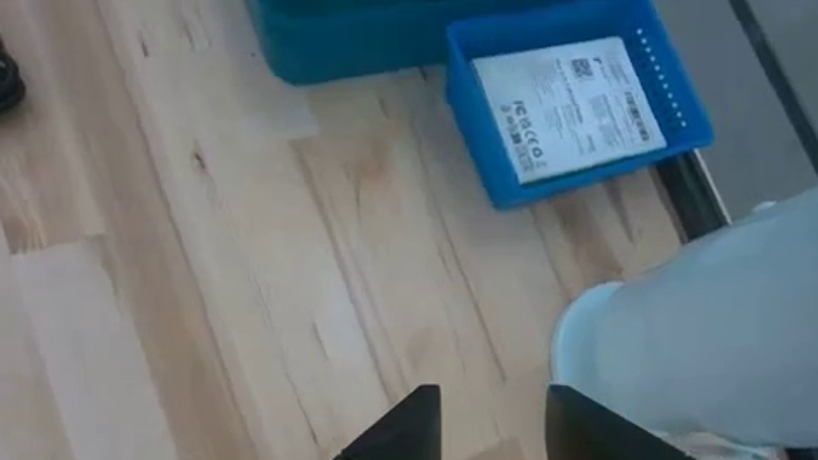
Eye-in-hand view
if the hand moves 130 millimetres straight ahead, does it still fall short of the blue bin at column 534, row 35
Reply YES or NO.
YES
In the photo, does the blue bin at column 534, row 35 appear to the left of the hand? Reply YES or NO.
NO
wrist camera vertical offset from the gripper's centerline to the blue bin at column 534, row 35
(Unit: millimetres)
up 93
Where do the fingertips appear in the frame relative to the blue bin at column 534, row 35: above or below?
below
